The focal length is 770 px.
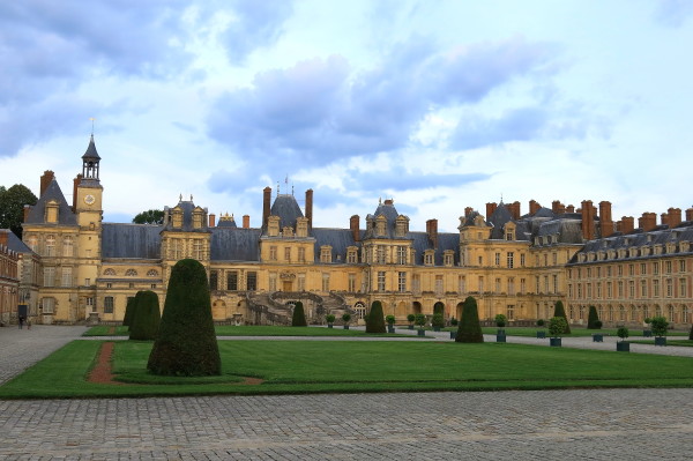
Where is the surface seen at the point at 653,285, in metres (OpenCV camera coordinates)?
(26.05, 4.71, 65.06)

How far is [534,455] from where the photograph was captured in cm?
1045

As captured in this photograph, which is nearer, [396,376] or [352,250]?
[396,376]

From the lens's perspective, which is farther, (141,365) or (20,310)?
(20,310)

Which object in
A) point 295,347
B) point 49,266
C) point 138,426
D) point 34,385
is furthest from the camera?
point 49,266

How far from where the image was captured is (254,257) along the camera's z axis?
2948 inches

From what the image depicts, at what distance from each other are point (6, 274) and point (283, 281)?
27411mm

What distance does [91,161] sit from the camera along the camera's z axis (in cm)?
7100

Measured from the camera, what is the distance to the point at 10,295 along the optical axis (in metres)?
57.1

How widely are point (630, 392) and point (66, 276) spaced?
5947cm

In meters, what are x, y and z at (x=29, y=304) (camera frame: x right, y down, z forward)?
(-26.35, 6.14, 63.66)

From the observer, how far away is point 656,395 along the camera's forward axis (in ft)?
55.7

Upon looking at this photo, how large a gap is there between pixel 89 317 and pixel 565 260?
45779 mm

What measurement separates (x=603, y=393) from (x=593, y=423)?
4517 mm

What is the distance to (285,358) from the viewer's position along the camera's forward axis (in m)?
25.2

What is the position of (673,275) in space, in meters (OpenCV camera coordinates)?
(26.80, 3.69, 62.69)

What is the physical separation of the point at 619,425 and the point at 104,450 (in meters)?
8.30

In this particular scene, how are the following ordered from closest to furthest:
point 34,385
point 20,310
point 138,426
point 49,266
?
point 138,426 → point 34,385 → point 20,310 → point 49,266

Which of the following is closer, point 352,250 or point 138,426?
point 138,426

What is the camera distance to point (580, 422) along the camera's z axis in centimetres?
1321

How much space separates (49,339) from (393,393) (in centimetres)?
2583

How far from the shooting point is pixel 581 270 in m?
75.0

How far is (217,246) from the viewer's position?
74.5m
